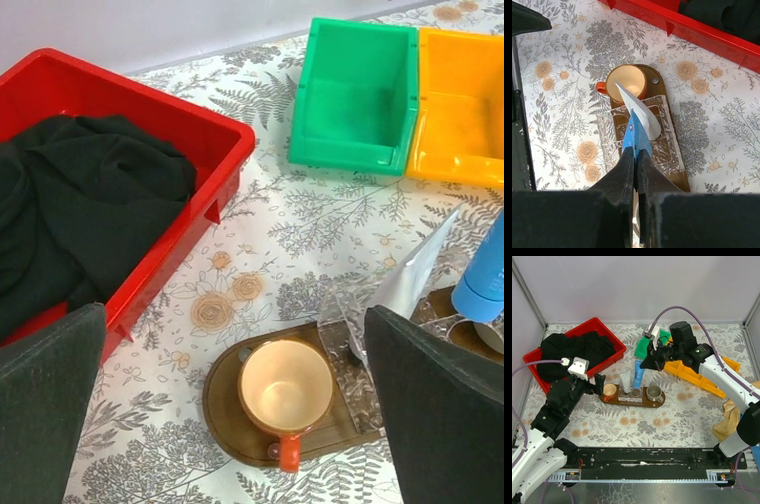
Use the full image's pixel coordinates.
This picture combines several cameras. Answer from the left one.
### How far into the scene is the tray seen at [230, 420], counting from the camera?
Its depth is about 33.5 cm.

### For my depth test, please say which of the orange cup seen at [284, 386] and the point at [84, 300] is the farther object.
The point at [84, 300], I'd say.

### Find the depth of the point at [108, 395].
About 37.3 cm from the camera.

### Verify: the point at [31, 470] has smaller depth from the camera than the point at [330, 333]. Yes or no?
yes

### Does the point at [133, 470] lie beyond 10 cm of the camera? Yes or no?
yes

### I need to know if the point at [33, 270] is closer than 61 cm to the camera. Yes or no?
yes

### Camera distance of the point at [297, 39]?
The depth is 63.9 cm.

